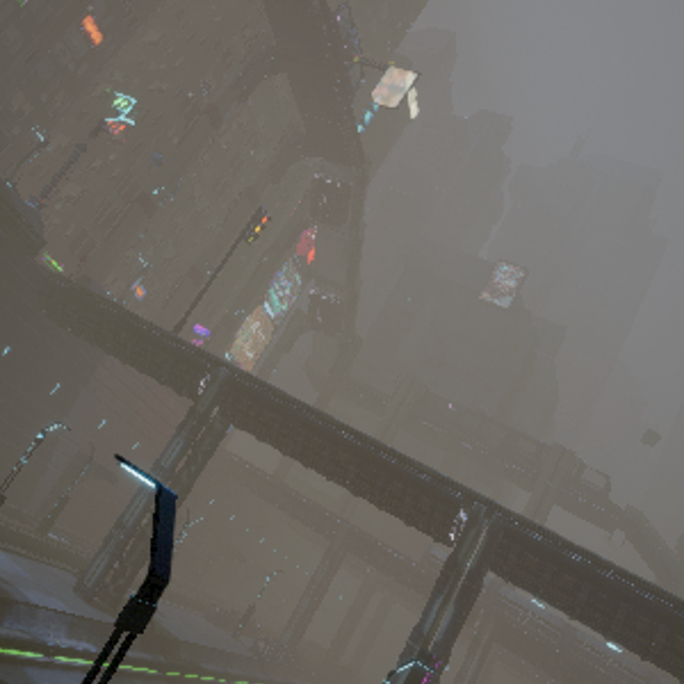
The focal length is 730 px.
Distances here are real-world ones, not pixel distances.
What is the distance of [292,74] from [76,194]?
20.1 m

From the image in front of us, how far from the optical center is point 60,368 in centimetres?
4405

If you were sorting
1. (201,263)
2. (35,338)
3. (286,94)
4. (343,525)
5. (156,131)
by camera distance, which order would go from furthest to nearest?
(286,94) → (343,525) → (201,263) → (156,131) → (35,338)

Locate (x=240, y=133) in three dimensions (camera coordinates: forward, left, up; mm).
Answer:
(69683, 10285, 20885)

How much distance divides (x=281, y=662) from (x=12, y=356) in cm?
3282

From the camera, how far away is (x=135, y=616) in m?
5.80

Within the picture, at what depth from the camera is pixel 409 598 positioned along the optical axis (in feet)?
273

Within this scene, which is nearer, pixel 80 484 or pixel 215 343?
pixel 80 484

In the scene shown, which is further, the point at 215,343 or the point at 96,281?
the point at 215,343

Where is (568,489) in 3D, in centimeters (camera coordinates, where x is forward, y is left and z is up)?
(7729, -2183, -1393)

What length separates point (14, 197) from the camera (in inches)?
1436

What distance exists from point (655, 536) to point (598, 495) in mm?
5774

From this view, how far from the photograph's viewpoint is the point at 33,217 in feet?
125

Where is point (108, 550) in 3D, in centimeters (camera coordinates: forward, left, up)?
(3331, 1077, -926)

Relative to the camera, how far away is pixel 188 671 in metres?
37.4

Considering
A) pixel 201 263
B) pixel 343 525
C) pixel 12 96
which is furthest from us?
pixel 343 525

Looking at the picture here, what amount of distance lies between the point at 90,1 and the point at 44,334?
23.0 m

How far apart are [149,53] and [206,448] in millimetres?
42857

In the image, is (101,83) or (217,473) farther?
(217,473)

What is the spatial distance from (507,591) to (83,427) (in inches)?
1423

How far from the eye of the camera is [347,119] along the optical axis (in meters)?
60.4

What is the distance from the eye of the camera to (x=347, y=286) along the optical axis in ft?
249

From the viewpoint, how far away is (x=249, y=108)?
69321mm
